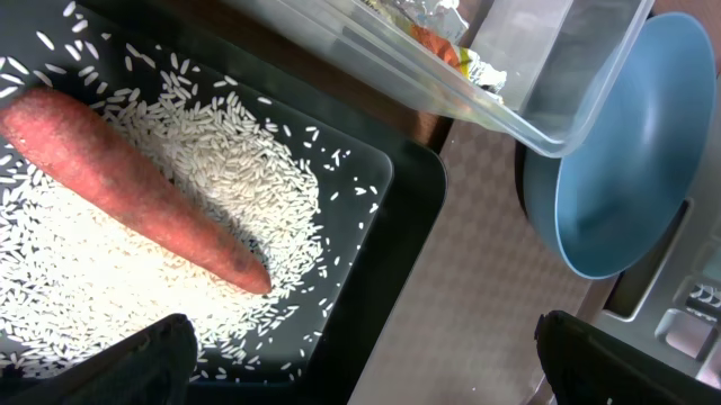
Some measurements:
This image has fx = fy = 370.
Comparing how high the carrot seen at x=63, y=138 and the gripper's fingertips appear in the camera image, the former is higher.
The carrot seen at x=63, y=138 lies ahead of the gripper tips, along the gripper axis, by 52mm.
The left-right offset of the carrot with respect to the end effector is 104mm left.
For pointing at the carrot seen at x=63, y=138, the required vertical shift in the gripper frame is up.
